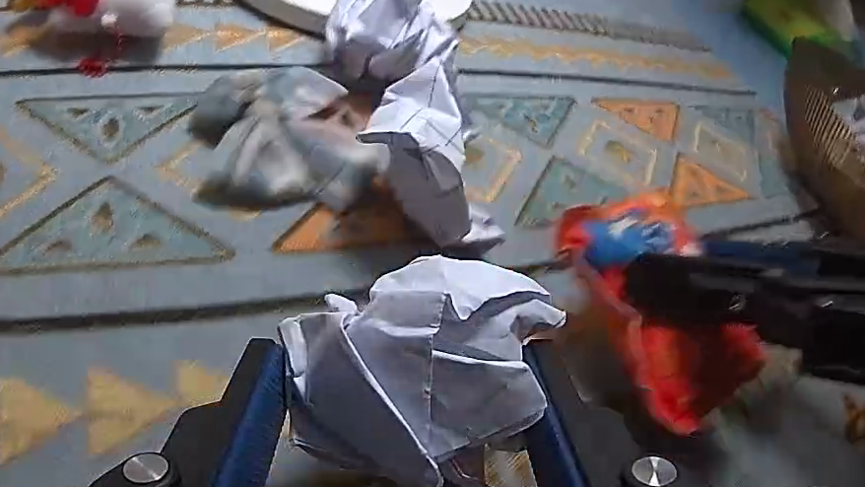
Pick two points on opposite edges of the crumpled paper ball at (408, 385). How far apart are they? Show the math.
Actual size ≈ 4.4 cm
Edges: (384, 476), (443, 257)
Size in the image = √((443 - 384)² + (476 - 257)²) = 227 px
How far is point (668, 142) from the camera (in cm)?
33.6
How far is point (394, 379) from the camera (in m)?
0.103
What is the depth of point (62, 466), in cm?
12.9
